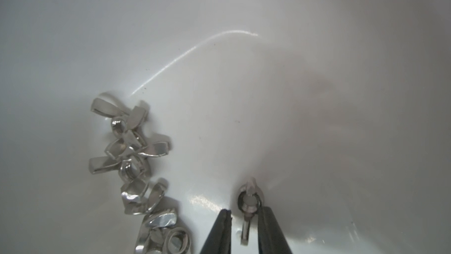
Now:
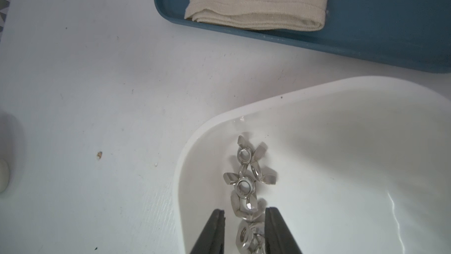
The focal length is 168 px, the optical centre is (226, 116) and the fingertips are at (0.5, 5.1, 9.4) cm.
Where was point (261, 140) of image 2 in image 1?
[138, 98]
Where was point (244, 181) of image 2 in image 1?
[130, 162]
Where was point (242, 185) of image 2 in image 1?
[132, 168]
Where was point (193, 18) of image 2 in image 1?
out of view
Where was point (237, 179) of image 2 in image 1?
[116, 163]
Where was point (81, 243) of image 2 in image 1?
out of view
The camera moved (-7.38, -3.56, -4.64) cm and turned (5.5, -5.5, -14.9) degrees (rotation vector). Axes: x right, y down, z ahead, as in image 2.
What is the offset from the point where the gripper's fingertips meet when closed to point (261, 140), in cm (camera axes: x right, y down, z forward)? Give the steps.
Same point in image 1: (138, 98)
Lens distortion: small
Corrected for the turn = (138, 98) rotated by (-5.5, 5.5, 14.9) degrees = (163, 96)
Disparity in x = 163 − 261 = -98 px
Pixels from centre = 163 − 226 = -63 px
Depth = (focal length × move right − pixels from centre × move ahead) ÷ disparity = (168 × (-7.38) − (-63) × (-4.64)) ÷ (-98) = (-1239.84 − 292.32) ÷ (-98) = -1532.16 ÷ (-98) = 15.6 cm
Right of the camera = (x − centre x) × depth ÷ focal length = (261 − 226) × 15.6 ÷ 168 = 3.2 cm
Down from the camera = (y − centre y) × depth ÷ focal length = (140 − 116) × 15.6 ÷ 168 = 2.2 cm
Offset = (right, down, depth) − fingertips = (3.2, 2.2, 15.6) − (0.5, 5.1, 9.4) = (2.7, -2.9, 6.2) cm
Would closing now pinch that exact spot? no
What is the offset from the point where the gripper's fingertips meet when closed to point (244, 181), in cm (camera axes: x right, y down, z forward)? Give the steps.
Same point in image 1: (130, 162)
Lens distortion: small
Corrected for the turn = (130, 162) rotated by (-5.5, 5.5, 14.9) degrees = (138, 153)
Disparity in x = 138 − 244 = -106 px
Pixels from centre = 138 − 226 = -88 px
Depth = (focal length × move right − pixels from centre × move ahead) ÷ disparity = (168 × (-7.38) − (-88) × (-4.64)) ÷ (-106) = (-1239.84 − 408.32) ÷ (-106) = -1648.16 ÷ (-106) = 15.5 cm
Right of the camera ≈ 1.7 cm
Down from the camera ≈ 5.6 cm
Offset = (right, down, depth) − fingertips = (1.7, 5.6, 15.5) − (0.5, 5.1, 9.4) = (1.2, 0.5, 6.1) cm
Would closing now pinch that exact spot? no
